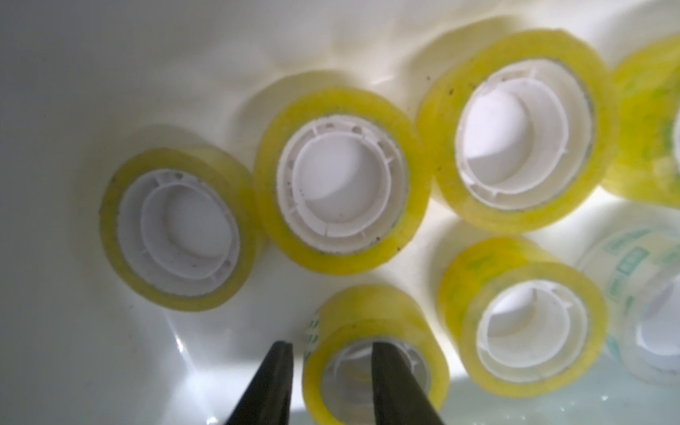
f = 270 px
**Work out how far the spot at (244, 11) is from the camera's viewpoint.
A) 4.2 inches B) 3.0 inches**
B)

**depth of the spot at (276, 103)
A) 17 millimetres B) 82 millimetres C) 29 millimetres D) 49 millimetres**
B)

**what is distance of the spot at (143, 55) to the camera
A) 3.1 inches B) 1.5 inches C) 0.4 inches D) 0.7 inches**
A)

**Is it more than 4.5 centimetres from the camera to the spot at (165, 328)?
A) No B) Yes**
B)

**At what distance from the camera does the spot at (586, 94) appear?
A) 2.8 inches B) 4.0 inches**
A)

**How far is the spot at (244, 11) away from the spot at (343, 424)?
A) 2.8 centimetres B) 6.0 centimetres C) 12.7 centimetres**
C)

